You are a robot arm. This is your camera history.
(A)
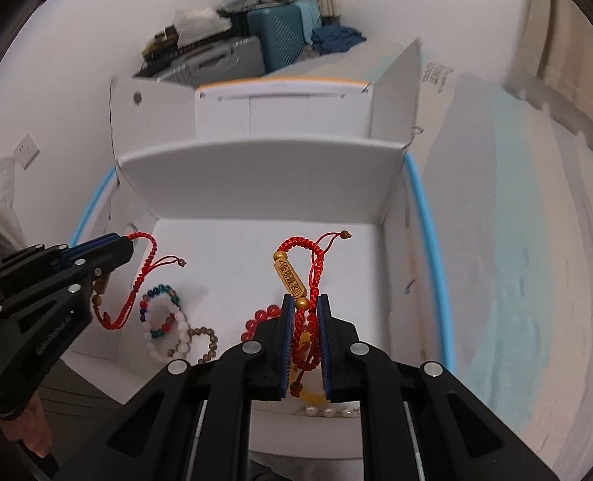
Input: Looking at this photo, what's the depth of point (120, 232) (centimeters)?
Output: 24.9 centimetres.
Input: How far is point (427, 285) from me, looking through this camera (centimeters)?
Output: 13.8 centimetres.
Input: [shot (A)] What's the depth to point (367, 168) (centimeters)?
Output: 21.7 centimetres.
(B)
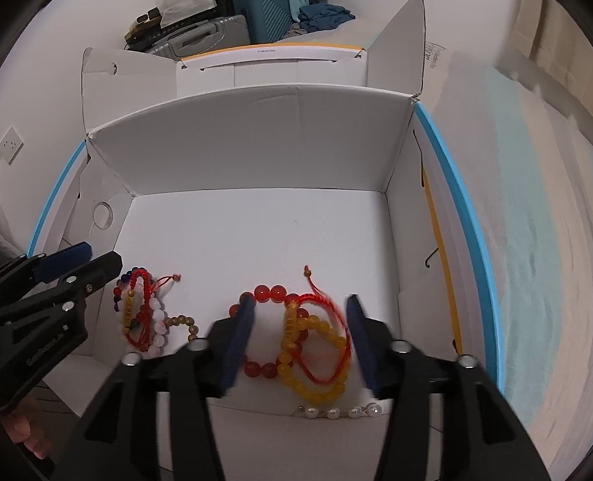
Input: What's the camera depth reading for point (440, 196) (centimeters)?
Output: 11.9 centimetres.
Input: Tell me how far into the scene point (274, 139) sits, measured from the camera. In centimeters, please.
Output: 19.3 centimetres.
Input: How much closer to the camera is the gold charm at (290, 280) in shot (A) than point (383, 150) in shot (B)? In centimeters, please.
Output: 6.3 centimetres.
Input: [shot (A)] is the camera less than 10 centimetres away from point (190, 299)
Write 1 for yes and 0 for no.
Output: 0
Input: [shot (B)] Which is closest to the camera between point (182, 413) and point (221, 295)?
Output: Point (182, 413).
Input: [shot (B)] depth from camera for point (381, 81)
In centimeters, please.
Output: 23.7 centimetres.
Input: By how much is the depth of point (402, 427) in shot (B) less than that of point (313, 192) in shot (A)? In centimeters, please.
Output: 21.8 centimetres.
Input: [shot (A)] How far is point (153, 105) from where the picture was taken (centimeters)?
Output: 27.4 centimetres.
